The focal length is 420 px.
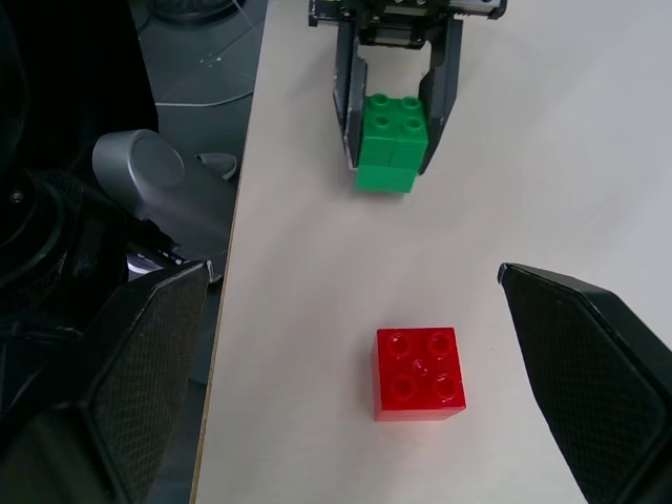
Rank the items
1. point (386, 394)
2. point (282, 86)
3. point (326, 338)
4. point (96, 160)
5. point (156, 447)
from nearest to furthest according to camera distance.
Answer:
point (156, 447) → point (386, 394) → point (326, 338) → point (282, 86) → point (96, 160)

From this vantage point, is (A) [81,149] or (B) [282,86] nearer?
(B) [282,86]

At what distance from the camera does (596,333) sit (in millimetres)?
67

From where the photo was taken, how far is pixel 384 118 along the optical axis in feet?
0.646

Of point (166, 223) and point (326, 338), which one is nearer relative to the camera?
point (326, 338)

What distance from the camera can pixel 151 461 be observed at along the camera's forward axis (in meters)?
0.066

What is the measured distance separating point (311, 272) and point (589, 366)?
0.156 m

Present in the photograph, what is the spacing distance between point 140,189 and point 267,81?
0.184m

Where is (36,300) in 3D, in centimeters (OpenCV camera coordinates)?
(-21.2, 3.5, 29.4)

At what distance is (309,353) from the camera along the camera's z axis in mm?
193

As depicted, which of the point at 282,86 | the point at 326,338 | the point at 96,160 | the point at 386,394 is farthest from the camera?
the point at 96,160

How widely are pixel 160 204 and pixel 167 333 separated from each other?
37.5 cm

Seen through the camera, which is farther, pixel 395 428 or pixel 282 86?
pixel 282 86

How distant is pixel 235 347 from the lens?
19.4 cm

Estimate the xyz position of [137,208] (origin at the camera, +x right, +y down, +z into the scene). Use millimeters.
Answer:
(-190, -43, 406)

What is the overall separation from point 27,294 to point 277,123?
0.704 feet

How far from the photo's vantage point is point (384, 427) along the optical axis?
0.178m

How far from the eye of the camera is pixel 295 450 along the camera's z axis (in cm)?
17.4

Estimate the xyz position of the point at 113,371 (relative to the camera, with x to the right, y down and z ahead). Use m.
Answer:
(-0.030, 0.017, 0.058)

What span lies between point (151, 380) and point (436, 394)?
112mm

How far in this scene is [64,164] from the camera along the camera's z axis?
37.4 cm

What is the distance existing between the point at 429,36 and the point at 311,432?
19.9cm

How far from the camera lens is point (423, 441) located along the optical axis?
0.176 m
